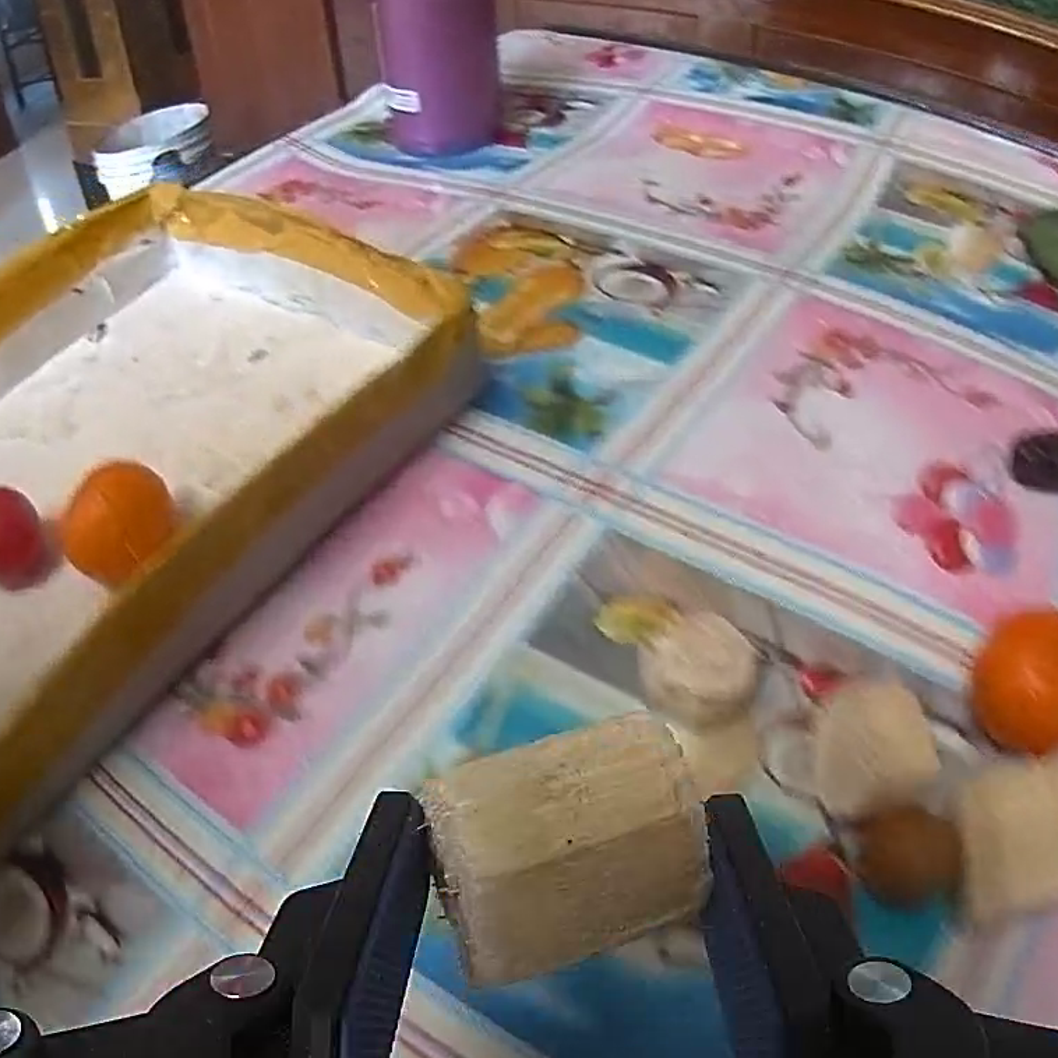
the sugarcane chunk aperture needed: 34 mm
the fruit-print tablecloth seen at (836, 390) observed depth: 276 mm
